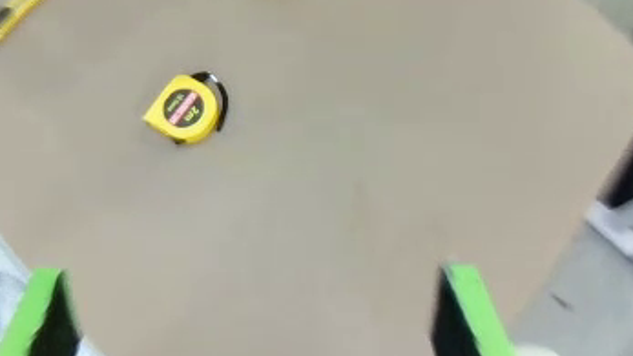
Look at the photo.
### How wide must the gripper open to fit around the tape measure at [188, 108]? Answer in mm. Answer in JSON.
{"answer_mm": 62}

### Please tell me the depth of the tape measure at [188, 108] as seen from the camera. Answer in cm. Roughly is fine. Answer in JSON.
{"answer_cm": 62}

